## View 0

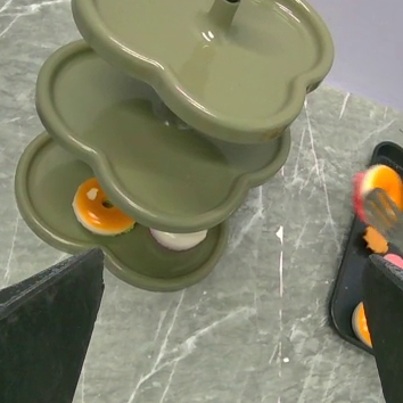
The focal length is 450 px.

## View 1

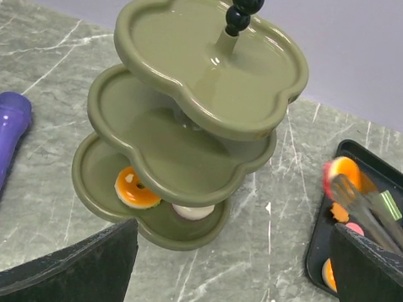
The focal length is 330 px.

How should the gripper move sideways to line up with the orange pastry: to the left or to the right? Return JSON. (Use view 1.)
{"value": "left"}
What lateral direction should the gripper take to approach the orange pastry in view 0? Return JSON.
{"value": "left"}
